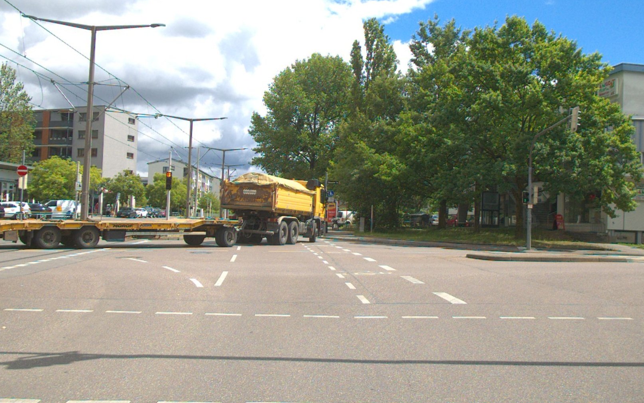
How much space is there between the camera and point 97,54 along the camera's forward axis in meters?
30.7

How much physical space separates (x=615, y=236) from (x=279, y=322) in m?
37.3

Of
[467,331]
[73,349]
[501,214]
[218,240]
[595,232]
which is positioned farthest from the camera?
[501,214]

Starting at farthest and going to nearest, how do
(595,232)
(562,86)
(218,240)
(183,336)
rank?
(595,232)
(562,86)
(218,240)
(183,336)

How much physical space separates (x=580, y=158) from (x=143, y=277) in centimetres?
2683

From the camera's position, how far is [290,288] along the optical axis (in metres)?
12.1

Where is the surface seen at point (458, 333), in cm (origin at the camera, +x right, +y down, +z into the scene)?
(168, 154, 790)

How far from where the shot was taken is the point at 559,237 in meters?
39.3

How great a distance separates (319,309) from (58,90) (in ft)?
83.1

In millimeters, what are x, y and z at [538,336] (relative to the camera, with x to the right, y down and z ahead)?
(2596, 1538, 7714)

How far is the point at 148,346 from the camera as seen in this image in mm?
6898

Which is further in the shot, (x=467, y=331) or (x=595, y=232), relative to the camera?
(x=595, y=232)

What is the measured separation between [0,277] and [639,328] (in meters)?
11.7

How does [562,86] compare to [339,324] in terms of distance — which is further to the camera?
[562,86]

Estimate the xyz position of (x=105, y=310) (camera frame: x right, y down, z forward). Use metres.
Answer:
(-3.04, 1.46, 9.05)

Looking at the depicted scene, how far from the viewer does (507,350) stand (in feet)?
22.6

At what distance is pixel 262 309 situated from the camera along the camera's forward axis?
9.79m

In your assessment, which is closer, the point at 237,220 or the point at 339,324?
the point at 339,324

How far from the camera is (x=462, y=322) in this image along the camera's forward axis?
28.2ft

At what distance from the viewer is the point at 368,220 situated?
1892 inches

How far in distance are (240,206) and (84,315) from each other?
1967 cm

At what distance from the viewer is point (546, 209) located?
51.2 m

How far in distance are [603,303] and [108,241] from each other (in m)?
17.3
